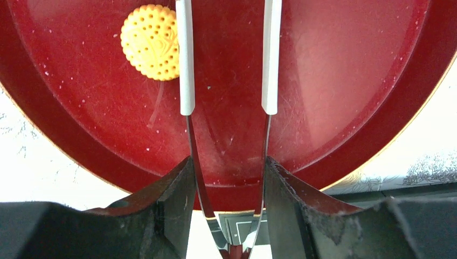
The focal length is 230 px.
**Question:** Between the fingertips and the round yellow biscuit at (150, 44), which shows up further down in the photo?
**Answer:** The fingertips

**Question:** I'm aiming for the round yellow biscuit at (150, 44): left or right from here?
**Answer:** Left

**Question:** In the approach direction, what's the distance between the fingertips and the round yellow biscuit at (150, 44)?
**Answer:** 6.2 cm

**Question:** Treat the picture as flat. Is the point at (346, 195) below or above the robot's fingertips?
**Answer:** Below

